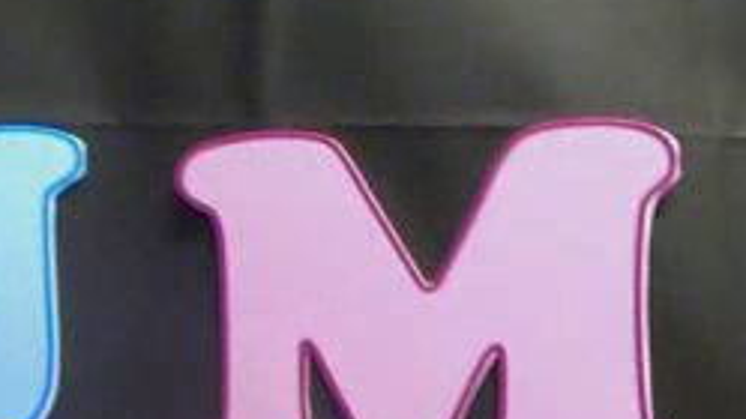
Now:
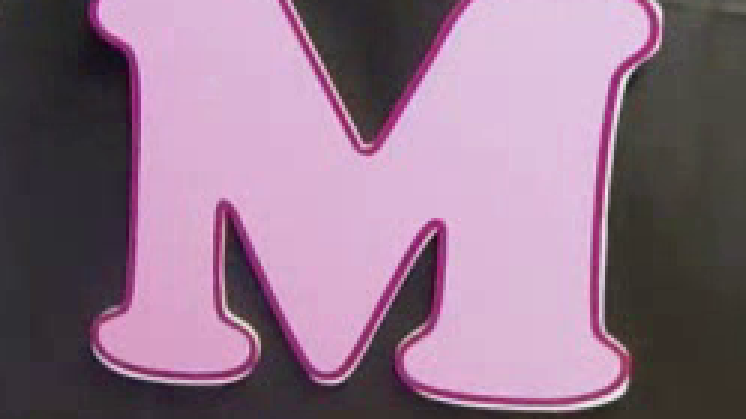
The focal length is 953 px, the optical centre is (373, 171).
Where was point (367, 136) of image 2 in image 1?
[428, 276]
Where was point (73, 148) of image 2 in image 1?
[167, 300]
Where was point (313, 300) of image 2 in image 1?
out of view
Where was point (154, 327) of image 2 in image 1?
out of view
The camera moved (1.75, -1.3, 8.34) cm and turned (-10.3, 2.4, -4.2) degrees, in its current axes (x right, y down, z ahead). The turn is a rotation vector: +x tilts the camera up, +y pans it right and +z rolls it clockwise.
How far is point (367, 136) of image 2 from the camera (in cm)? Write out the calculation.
Same point in image 1: (428, 276)
Lens distortion: too large to triangulate
Estimated depth ≈ 63.0 cm
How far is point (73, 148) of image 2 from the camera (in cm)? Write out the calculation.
Same point in image 1: (167, 300)
Lens distortion: too large to triangulate
Estimated depth ≈ 63.9 cm
